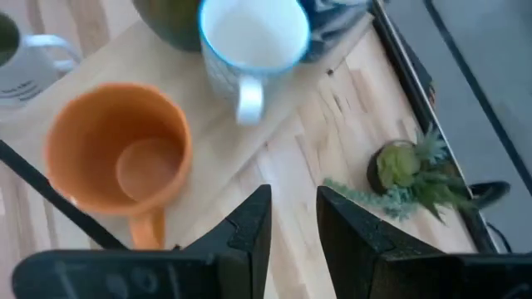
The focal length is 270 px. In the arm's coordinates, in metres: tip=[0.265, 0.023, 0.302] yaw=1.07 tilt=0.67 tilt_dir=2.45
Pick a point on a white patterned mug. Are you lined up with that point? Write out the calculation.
White patterned mug: at (253, 30)
Going straight down, the gripper lands at: (244, 224)
Gap right in the image ≈ -0.012 m (as if seen from straight overhead; perspective puts the point's pixel right of the landing spot)
Gap up in the image ≈ 0.134 m
Image right, in the arm's axes = (cos(yaw), sin(yaw)) = (cos(1.07), sin(1.07)) = (0.480, 0.877)
Image up, in the arm's axes = (-sin(yaw), cos(yaw)) = (-0.877, 0.480)
Move = gap right × image right + gap up × image up = -0.012 × (0.480, 0.877) + 0.134 × (-0.877, 0.480) = (-0.123, 0.054) m
New position = tip + move = (0.265, 0.023) + (-0.123, 0.054) = (0.142, 0.077) m
Distance to move = √((-0.123)² + 0.054²) = 0.134 m
Lined up (within 0.02 m)? 0.134 ≥ 0.02, so no
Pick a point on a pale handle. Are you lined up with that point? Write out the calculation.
Pale handle: at (250, 107)
Going straight down, the gripper lands at: (244, 224)
Gap right in the image ≈ -0.011 m (as if seen from straight overhead; perspective puts the point's pixel right of the landing spot)
Gap up in the image ≈ 0.081 m
Image right, in the arm's axes = (cos(yaw), sin(yaw)) = (cos(1.07), sin(1.07)) = (0.480, 0.877)
Image up, in the arm's axes = (-sin(yaw), cos(yaw)) = (-0.877, 0.480)
Move = gap right × image right + gap up × image up = -0.011 × (0.480, 0.877) + 0.081 × (-0.877, 0.480) = (-0.076, 0.029) m
New position = tip + move = (0.265, 0.023) + (-0.076, 0.029) = (0.189, 0.052) m
Distance to move = √((-0.076)² + 0.029²) = 0.081 m
Lined up (within 0.02 m)? 0.081 ≥ 0.02, so no
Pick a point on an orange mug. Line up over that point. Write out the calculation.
Orange mug: at (119, 148)
Going straight down, the gripper lands at: (244, 224)
Gap right in the image ≈ -0.127 m
Gap up in the image ≈ 0.062 m
Image right, in the arm's axes = (cos(yaw), sin(yaw)) = (cos(1.07), sin(1.07)) = (0.480, 0.877)
Image up, in the arm's axes = (-sin(yaw), cos(yaw)) = (-0.877, 0.480)
Move = gap right × image right + gap up × image up = -0.127 × (0.480, 0.877) + 0.062 × (-0.877, 0.480) = (-0.115, -0.082) m
New position = tip + move = (0.265, 0.023) + (-0.115, -0.082) = (0.150, -0.059) m
Distance to move = √((-0.115)² + (-0.082)²) = 0.141 m
Lined up before moving (within 0.02 m)? 0.141 ≥ 0.02, so no
